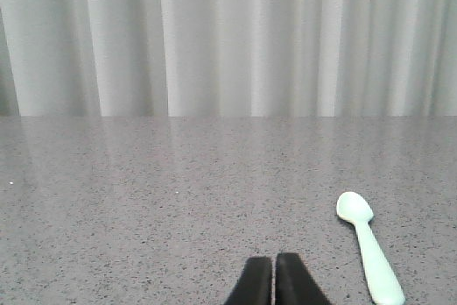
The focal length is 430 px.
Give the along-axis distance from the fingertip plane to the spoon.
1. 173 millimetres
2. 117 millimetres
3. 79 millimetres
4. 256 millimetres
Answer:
4
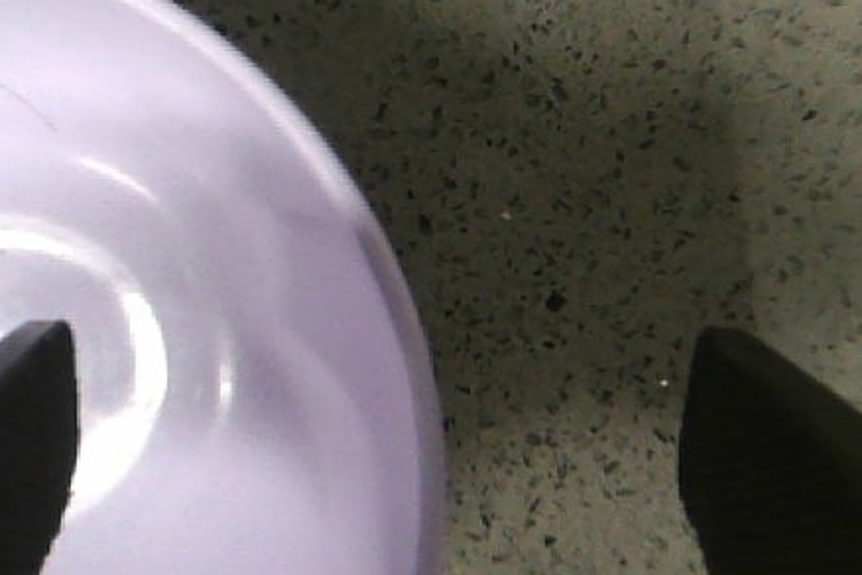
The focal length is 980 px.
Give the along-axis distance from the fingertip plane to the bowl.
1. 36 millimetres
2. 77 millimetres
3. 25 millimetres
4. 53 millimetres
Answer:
1
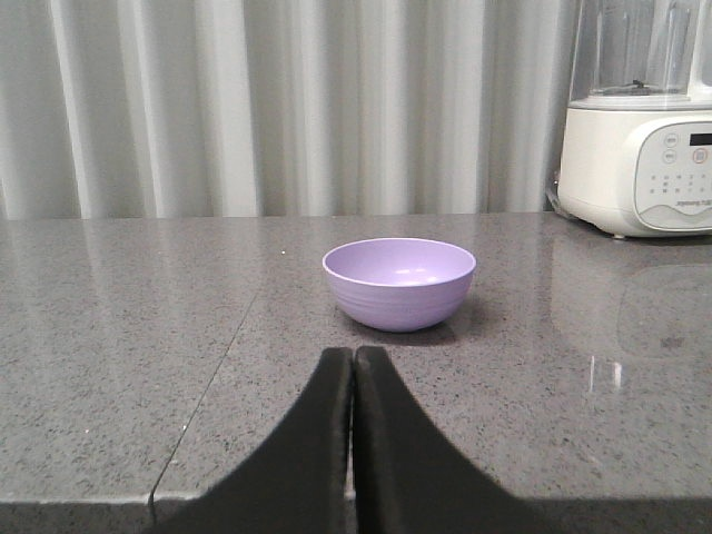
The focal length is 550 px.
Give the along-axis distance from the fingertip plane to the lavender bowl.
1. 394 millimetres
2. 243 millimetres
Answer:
1
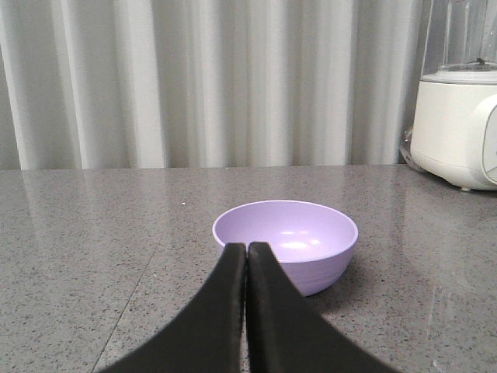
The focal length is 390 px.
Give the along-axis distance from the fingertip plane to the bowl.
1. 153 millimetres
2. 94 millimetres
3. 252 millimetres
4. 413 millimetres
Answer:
3
